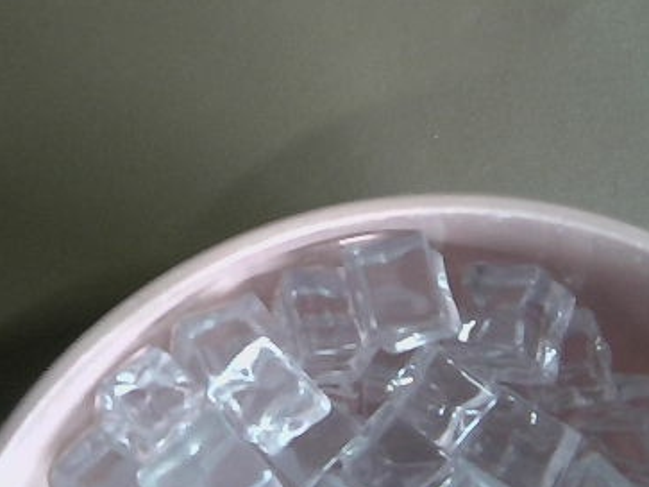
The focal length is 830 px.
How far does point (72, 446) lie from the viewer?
0.19 meters

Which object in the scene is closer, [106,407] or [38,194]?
[106,407]

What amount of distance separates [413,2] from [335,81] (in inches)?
1.29

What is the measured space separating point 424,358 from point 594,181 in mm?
94

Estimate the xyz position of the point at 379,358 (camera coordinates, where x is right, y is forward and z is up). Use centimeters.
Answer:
(1.3, 19.9, -2.7)

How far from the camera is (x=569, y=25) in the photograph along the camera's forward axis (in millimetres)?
252

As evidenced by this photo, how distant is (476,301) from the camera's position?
7.98 inches

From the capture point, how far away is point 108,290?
0.24 metres

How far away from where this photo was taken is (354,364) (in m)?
0.20

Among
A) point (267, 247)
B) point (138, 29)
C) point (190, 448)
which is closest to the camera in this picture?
point (267, 247)

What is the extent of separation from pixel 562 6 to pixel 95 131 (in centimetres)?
14.4

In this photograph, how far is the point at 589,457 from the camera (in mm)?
207

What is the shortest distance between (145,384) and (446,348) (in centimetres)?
7.2

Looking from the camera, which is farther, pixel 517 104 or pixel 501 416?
pixel 517 104

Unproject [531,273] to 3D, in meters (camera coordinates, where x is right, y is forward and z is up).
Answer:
(0.049, 0.201, -0.007)

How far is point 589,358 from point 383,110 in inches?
3.60

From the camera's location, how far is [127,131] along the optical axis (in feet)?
0.79

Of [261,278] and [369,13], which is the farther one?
[369,13]

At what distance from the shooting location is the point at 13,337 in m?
0.24

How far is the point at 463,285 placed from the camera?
202 mm

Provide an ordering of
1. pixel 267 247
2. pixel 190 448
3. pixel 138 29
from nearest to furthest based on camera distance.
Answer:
1. pixel 267 247
2. pixel 190 448
3. pixel 138 29

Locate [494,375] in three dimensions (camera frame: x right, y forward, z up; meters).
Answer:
(0.041, 0.204, -0.031)

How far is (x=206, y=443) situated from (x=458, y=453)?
0.197ft
